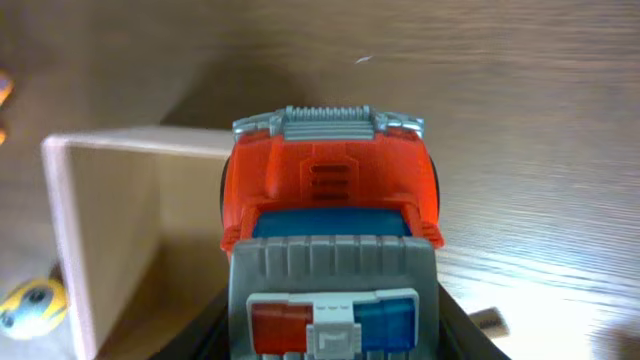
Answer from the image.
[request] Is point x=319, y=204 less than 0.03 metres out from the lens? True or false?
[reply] False.
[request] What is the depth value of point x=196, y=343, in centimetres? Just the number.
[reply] 6.0
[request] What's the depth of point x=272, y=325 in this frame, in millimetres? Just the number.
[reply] 64
